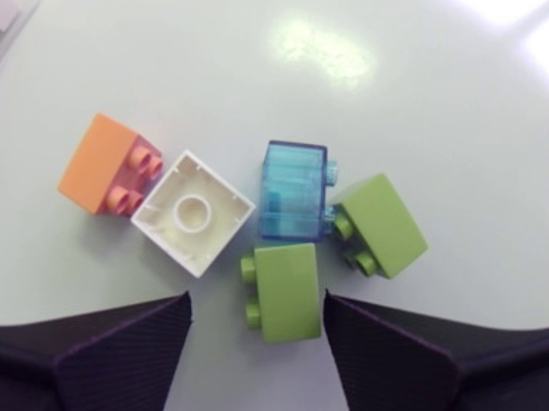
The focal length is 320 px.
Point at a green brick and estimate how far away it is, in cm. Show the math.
Location: (284, 290)
Endpoints: (252, 297), (316, 290)
Span in pixels = √((316 − 252)² + (297 − 290)²) = 64 px
Actual span ≈ 2.0 cm
Distance = focal length × actual span / span in pixels = 320 × 2.0 / 64 = 10.0 cm
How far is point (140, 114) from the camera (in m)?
0.13
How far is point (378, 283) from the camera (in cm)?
13.1
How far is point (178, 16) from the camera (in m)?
0.13
